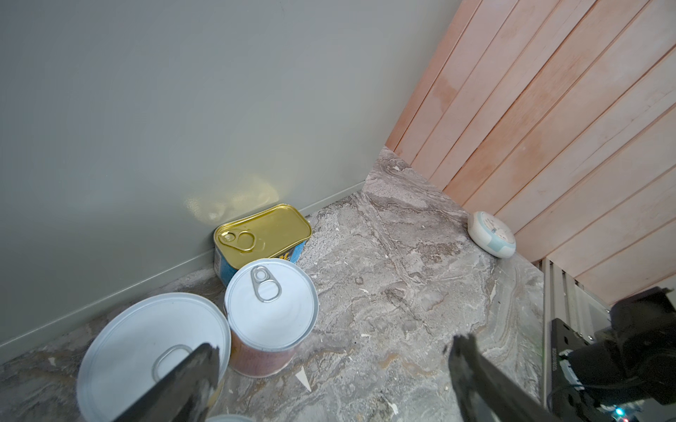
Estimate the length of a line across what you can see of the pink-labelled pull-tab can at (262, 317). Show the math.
Real size ≈ 6.9 cm
Edge pixels: (228, 321), (318, 313)
Apparent size = √((318 − 228)² + (321 − 313)²) = 90 px
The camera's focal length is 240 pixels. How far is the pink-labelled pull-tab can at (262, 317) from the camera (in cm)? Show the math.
Depth = focal length × real size ÷ apparent size = 240 × 6.9 ÷ 90 = 18.4 cm
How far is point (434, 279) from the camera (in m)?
0.374
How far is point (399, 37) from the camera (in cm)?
24.5
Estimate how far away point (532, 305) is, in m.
0.426
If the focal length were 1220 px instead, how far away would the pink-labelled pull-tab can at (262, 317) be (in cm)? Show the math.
Depth = focal length × real size ÷ apparent size = 1220 × 6.9 ÷ 90 = 93.5 cm
